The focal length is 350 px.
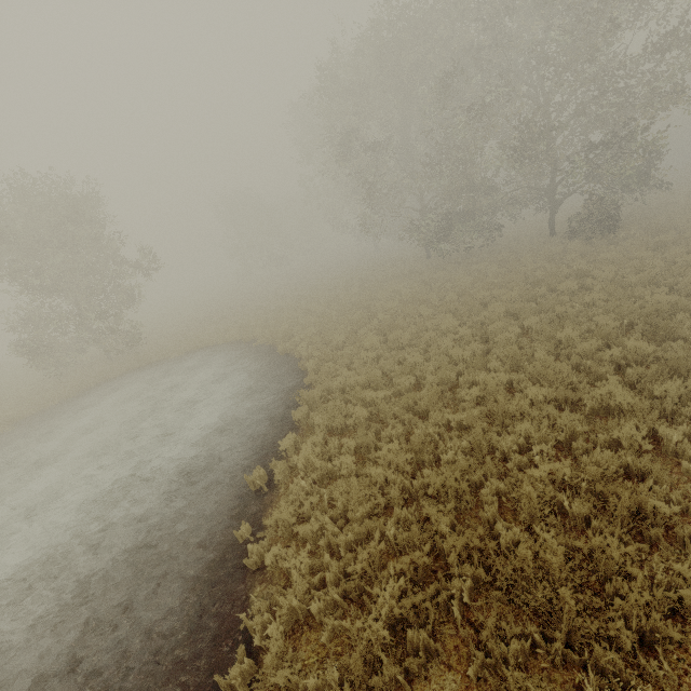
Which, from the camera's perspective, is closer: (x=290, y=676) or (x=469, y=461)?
(x=290, y=676)

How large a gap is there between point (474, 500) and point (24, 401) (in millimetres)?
23822

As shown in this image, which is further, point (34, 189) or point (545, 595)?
point (34, 189)

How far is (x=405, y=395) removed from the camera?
9.16 m

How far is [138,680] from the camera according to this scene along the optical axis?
4527mm

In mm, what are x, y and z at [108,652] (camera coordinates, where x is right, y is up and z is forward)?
(-3430, -4445, 5000)

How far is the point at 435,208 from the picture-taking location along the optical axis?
24938 mm

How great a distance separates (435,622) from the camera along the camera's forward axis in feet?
13.9

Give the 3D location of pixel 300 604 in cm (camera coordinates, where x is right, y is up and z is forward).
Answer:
(-59, -342, 457)

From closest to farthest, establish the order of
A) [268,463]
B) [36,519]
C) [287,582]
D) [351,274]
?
[287,582] < [268,463] < [36,519] < [351,274]

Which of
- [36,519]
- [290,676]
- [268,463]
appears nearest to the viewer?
[290,676]

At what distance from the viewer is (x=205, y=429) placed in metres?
11.0

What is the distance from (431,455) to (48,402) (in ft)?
69.8

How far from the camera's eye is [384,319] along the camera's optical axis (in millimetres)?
14758

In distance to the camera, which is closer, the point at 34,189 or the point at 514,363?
the point at 514,363

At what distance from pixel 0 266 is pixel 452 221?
1052 inches

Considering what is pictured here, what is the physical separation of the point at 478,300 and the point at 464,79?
41.8 ft

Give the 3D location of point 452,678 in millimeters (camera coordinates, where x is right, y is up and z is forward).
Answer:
(1148, -3559, 3691)

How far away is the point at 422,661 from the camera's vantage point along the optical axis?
12.3 ft

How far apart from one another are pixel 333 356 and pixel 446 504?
756 centimetres

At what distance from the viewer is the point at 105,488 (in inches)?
367
